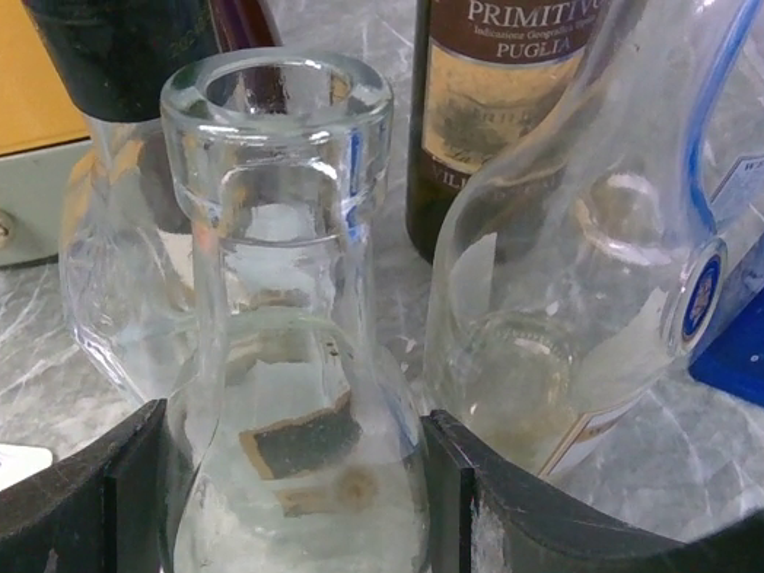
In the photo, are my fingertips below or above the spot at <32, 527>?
Above

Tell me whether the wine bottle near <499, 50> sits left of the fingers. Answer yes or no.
No

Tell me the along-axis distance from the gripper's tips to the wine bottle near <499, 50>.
6.0 inches

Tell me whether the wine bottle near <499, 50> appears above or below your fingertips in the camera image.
Above

